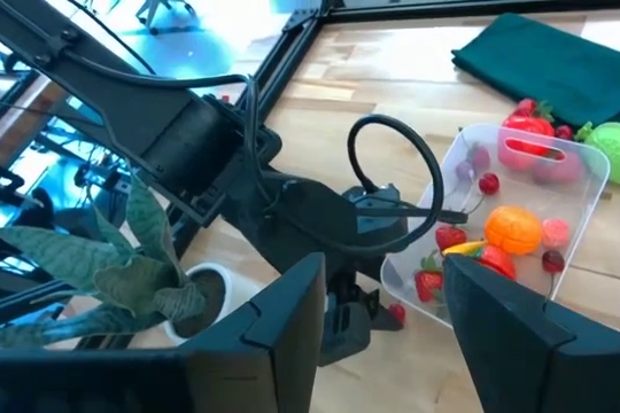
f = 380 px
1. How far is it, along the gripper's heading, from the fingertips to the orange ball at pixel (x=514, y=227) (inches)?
8.8
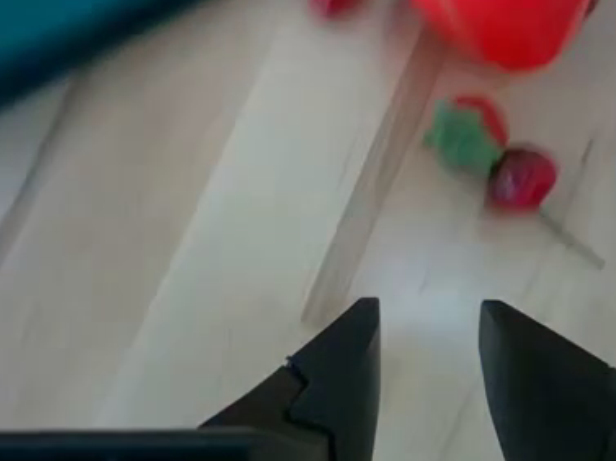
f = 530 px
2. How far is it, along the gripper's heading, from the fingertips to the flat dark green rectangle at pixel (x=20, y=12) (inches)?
2.7
